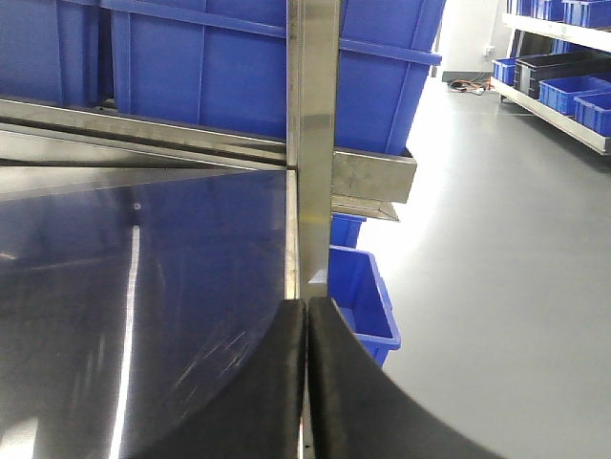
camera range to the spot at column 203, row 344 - 33 centimeters
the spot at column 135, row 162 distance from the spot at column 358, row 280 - 79 centimeters
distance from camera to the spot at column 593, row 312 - 163 centimeters
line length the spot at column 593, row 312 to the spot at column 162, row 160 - 158 centimeters
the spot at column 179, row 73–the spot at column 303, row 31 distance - 22 centimeters
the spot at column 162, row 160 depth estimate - 66 centimeters
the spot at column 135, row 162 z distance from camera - 66 centimeters
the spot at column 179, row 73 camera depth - 69 centimeters
